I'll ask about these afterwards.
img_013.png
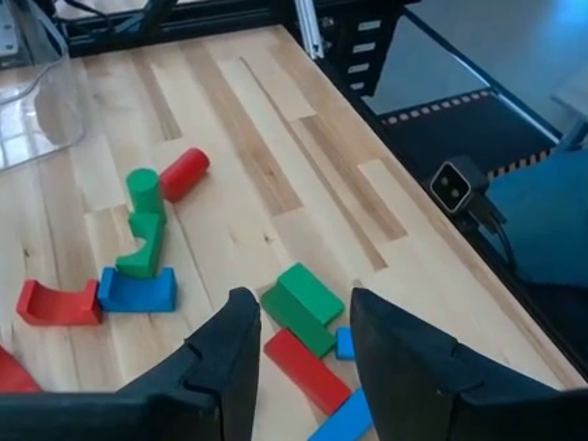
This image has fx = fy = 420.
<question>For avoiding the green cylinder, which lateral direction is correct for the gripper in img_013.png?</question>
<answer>right</answer>
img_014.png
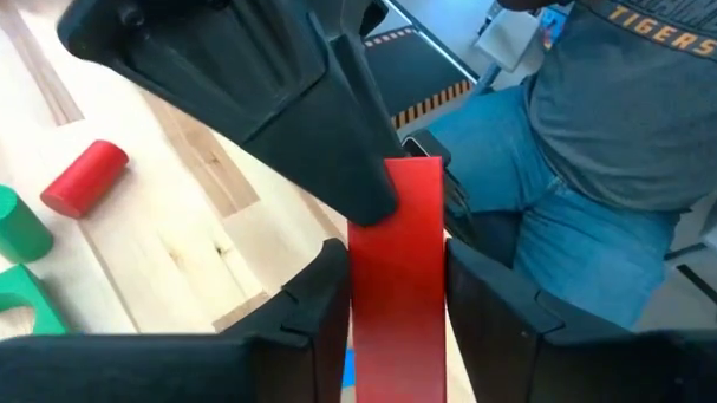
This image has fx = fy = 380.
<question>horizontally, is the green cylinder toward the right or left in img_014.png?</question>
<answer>left</answer>
